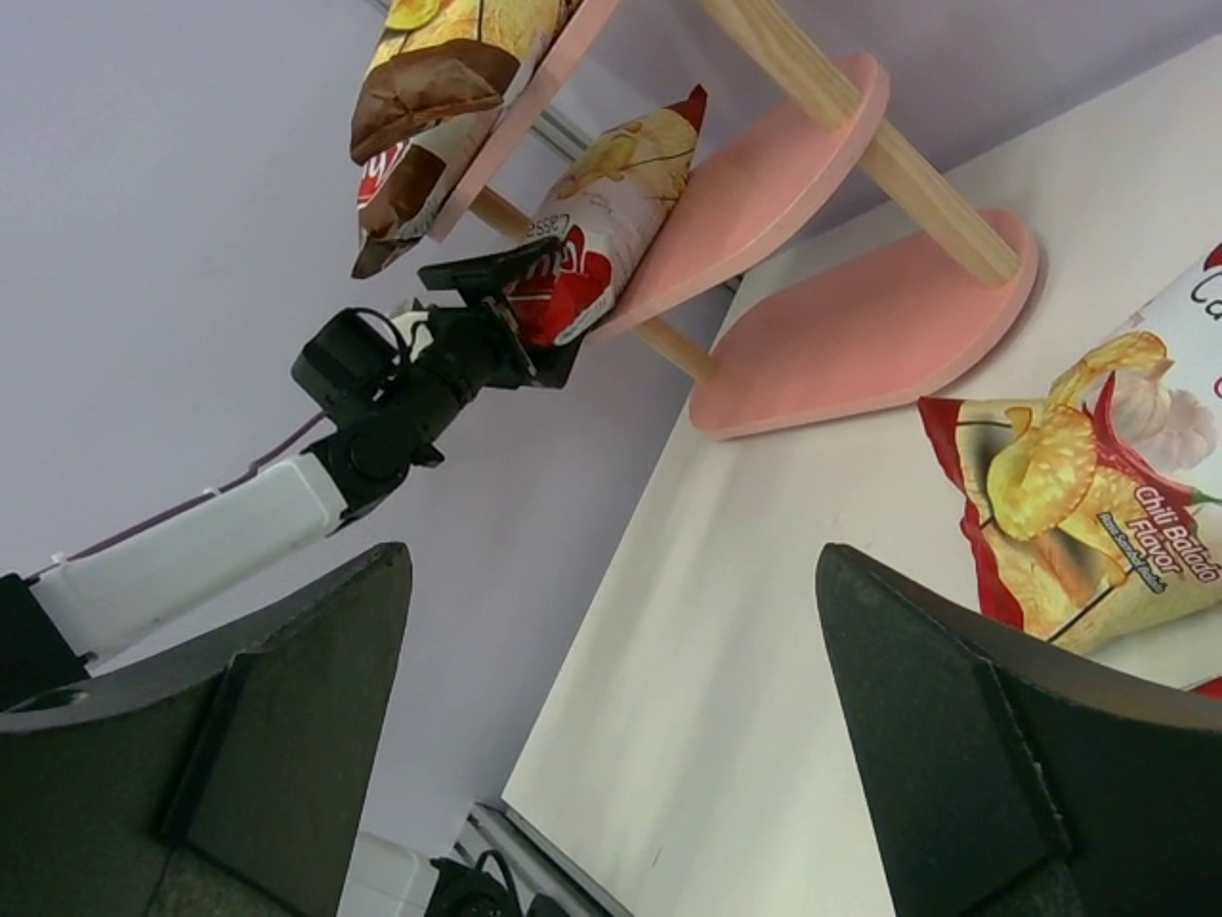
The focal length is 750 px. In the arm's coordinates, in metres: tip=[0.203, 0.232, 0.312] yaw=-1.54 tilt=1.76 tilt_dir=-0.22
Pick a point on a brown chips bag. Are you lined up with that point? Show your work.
Brown chips bag: at (451, 56)
Spot straight below the gripper: right of the picture
Gap right in the picture ≈ 0.001 m
Gap up in the picture ≈ 0.355 m
Picture right, in the arm's axes = (cos(yaw), sin(yaw)) = (cos(-1.54), sin(-1.54)) = (0.031, -1.000)
Picture up, in the arm's axes = (-sin(yaw), cos(yaw)) = (1.000, 0.031)
Move = gap right * picture right + gap up * picture up = 0.001 * (0.031, -1.000) + 0.355 * (1.000, 0.031) = (0.355, 0.010) m
New position = tip + move = (0.203, 0.232) + (0.355, 0.010) = (0.558, 0.242) m
Distance to move = sqrt(0.355^2 + 0.010^2) = 0.355 m
Lined up (within 0.02 m)? 0.355 >= 0.02, so no
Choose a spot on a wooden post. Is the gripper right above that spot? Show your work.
Wooden post: at (783, 48)
Spot straight below the gripper: right of the picture
Gap right in the picture ≈ 0.119 m, after correcting for the viewing angle (in raw pixels, the point is left of the landing spot)
Gap up in the picture ≈ 0.384 m
Picture right, in the arm's axes = (cos(yaw), sin(yaw)) = (cos(-1.54), sin(-1.54)) = (0.031, -1.000)
Picture up, in the arm's axes = (-sin(yaw), cos(yaw)) = (1.000, 0.031)
Move = gap right * picture right + gap up * picture up = 0.119 * (0.031, -1.000) + 0.384 * (1.000, 0.031) = (0.388, -0.107) m
New position = tip + move = (0.203, 0.232) + (0.388, -0.107) = (0.591, 0.125) m
Distance to move = sqrt(0.388^2 + (-0.107)^2) = 0.402 m
Lined up (within 0.02 m)? 0.402 >= 0.02, so no
